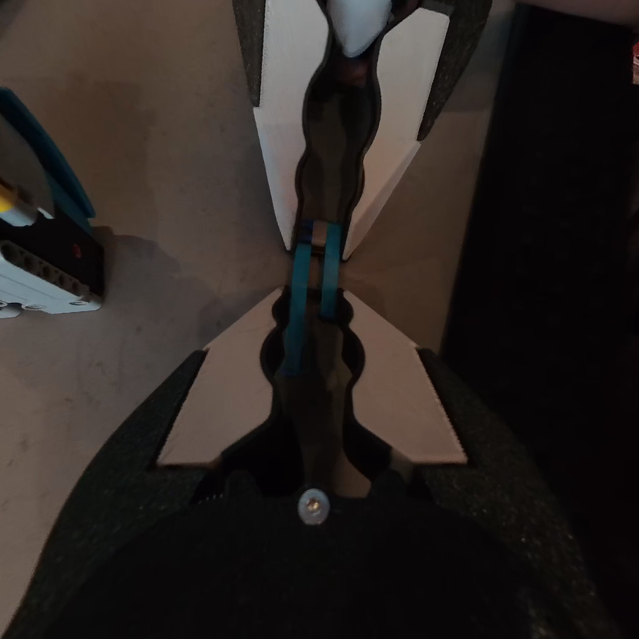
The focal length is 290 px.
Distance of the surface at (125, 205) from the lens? 6 inches
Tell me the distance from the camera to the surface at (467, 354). 6 inches
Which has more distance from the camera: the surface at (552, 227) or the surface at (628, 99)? The surface at (628, 99)
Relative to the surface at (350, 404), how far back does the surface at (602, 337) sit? 3 inches
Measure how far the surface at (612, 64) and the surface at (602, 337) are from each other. 9 inches
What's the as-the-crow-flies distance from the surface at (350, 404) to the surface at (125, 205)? 6 inches
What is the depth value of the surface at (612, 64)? 9 inches
